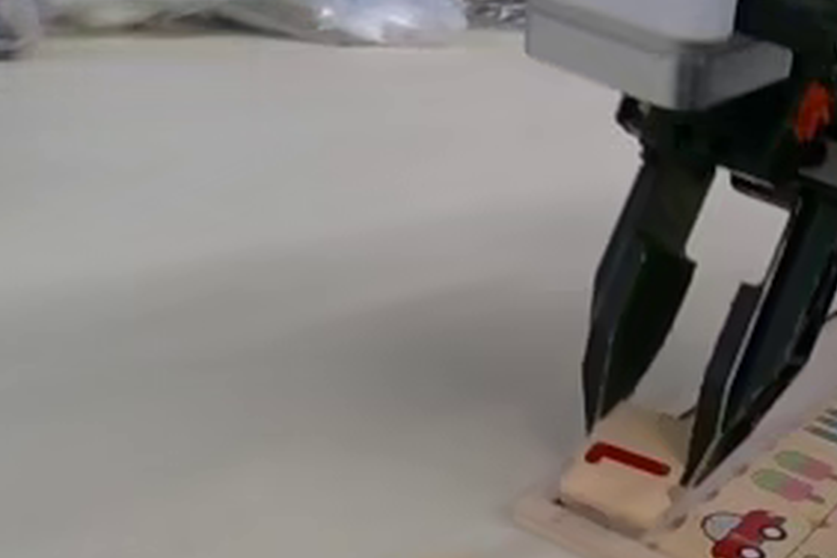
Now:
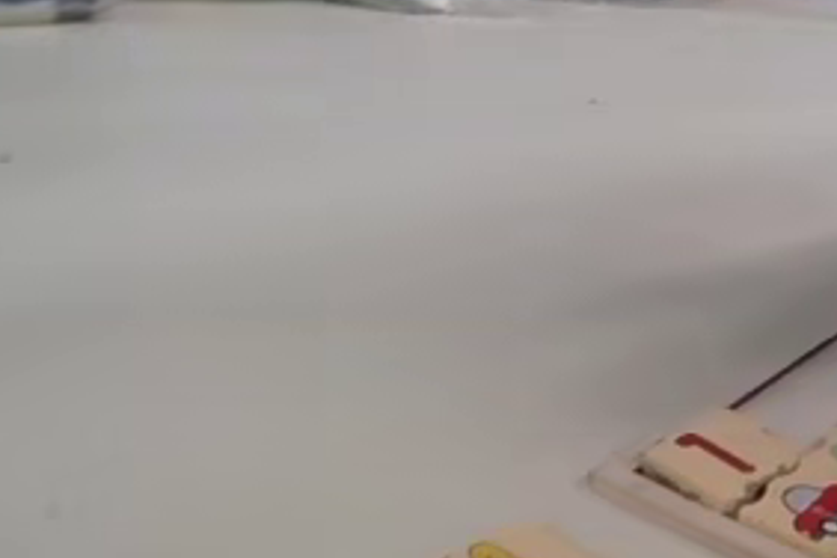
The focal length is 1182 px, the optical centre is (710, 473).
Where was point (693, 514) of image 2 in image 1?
[611, 546]
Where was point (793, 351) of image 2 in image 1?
hidden
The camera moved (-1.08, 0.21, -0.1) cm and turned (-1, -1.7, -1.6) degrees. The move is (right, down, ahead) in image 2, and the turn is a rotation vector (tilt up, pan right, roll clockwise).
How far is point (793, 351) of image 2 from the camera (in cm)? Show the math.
Match in image 1: hidden, so can't triangulate
Depth: about 37.2 cm
